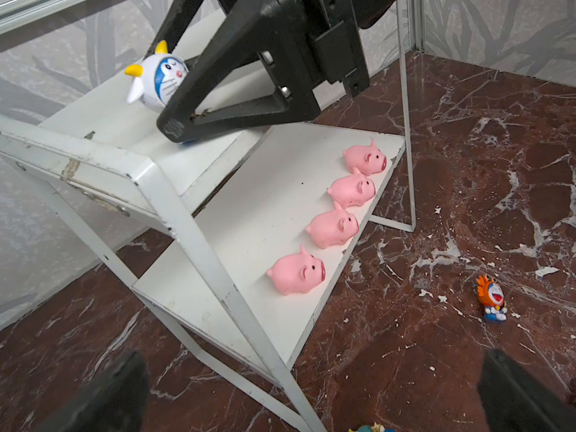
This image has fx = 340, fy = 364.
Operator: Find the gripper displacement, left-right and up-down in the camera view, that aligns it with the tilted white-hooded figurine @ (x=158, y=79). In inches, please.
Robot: Aligning the claw with the tilted white-hooded figurine @ (x=158, y=79) in the gripper's frame takes 2.9 inches to the left and 2.1 inches up.
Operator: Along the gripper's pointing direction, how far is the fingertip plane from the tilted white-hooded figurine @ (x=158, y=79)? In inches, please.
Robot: The along-axis distance from the fingertips to the tilted white-hooded figurine @ (x=158, y=79) works out to 4.2 inches.
